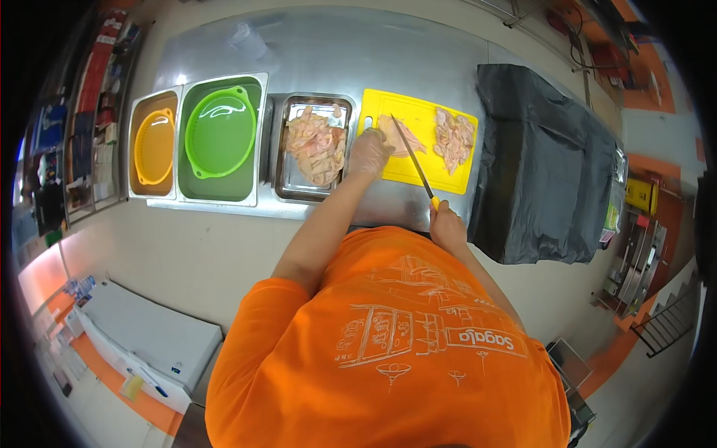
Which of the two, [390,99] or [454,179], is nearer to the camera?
[390,99]

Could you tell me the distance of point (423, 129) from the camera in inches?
22.58

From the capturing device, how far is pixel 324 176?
0.59 metres

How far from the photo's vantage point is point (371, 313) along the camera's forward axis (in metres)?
0.24

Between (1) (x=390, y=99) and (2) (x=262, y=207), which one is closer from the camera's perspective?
(1) (x=390, y=99)

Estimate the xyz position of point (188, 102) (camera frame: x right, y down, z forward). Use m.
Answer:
(-0.444, -0.321, 0.391)

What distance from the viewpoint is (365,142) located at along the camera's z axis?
0.51 meters

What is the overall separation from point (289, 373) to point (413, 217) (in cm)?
58.9

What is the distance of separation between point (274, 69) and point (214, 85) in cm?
20.0

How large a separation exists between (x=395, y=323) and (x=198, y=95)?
0.69m

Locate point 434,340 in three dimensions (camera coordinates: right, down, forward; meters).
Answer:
(0.076, 0.120, 0.213)

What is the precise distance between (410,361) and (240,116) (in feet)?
1.95

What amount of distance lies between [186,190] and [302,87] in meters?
0.44

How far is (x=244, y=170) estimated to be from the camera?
49.0 cm

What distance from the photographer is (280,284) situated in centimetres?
32.2

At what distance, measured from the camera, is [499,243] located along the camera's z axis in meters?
0.57

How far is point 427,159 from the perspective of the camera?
599mm

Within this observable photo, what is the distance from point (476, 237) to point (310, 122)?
609 mm

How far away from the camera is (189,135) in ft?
1.45

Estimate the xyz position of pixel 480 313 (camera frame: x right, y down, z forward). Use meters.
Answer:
(0.150, 0.109, 0.248)
